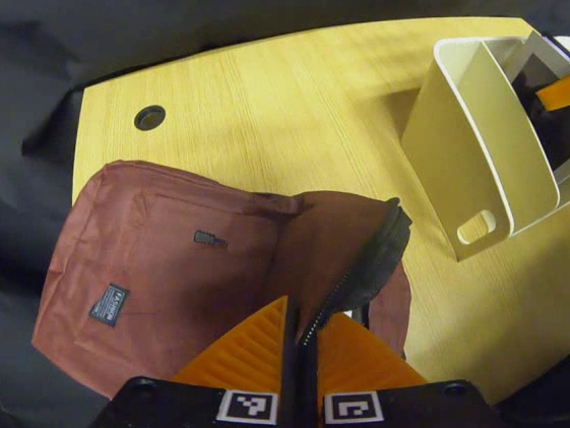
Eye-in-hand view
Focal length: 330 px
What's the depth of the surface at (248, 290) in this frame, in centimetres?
32.9
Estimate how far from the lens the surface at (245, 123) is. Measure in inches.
18.8
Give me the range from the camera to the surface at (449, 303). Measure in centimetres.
36.7
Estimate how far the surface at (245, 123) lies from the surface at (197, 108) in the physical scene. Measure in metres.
0.093
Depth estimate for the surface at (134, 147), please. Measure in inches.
18.6
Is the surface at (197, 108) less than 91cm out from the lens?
yes
